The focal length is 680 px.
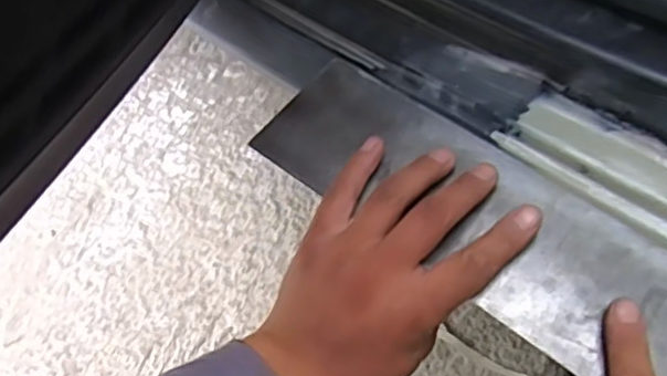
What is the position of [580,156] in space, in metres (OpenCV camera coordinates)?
(0.140, -0.018, 0.389)

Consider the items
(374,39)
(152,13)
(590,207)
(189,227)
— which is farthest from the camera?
(189,227)

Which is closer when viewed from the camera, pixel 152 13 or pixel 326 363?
pixel 152 13

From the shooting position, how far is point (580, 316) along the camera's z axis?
347mm

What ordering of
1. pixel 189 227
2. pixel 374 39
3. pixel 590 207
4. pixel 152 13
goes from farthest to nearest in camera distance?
pixel 189 227 > pixel 374 39 > pixel 590 207 > pixel 152 13

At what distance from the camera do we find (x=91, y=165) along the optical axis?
778mm

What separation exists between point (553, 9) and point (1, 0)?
0.999 ft

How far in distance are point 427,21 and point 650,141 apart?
5.97 inches

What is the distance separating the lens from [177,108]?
828 millimetres

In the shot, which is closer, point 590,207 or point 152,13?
point 152,13

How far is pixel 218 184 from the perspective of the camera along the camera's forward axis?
2.504ft

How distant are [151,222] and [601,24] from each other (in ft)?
1.675

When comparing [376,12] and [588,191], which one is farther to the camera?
[376,12]

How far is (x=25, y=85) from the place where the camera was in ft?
0.707

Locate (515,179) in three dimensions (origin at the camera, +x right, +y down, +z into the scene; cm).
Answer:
(10.4, -0.5, 39.0)

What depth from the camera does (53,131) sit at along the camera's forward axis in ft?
0.796

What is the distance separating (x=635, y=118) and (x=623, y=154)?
20mm

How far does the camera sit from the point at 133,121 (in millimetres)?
816

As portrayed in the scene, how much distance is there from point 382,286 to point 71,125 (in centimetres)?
16.5

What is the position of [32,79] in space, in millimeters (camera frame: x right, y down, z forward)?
(-97, -35, 218)

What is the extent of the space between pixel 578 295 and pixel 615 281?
22 mm

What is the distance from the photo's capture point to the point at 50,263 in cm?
70.7

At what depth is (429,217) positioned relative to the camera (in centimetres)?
35.7
